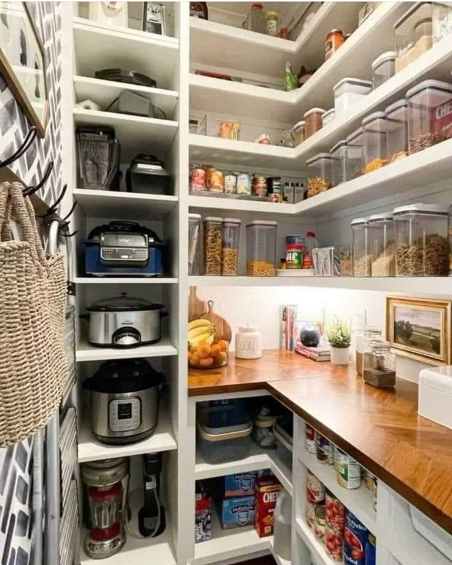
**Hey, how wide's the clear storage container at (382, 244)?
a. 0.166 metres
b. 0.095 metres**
b

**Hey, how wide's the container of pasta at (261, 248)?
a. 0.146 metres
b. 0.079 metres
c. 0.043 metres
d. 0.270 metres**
a

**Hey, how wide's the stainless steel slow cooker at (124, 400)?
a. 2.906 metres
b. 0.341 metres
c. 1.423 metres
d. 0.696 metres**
b

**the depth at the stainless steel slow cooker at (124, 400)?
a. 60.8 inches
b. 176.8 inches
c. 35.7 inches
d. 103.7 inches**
a

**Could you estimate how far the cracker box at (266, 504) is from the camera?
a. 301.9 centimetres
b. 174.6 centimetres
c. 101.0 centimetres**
b

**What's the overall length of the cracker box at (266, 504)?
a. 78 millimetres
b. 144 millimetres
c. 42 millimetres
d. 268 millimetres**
d

